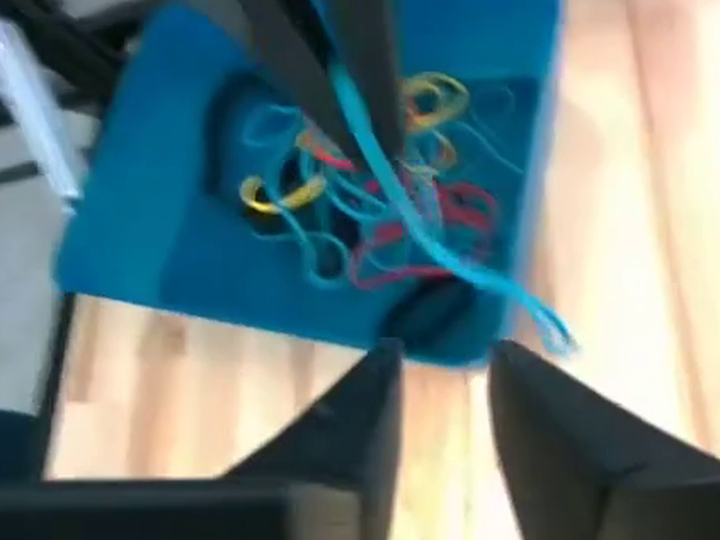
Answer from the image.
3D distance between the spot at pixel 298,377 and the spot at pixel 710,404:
202 millimetres.
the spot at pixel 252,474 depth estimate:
59 millimetres.
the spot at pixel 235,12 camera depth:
111 millimetres.
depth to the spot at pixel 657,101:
273 millimetres.
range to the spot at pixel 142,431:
341 millimetres.
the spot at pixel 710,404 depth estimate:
223 millimetres.
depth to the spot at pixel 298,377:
309 millimetres.
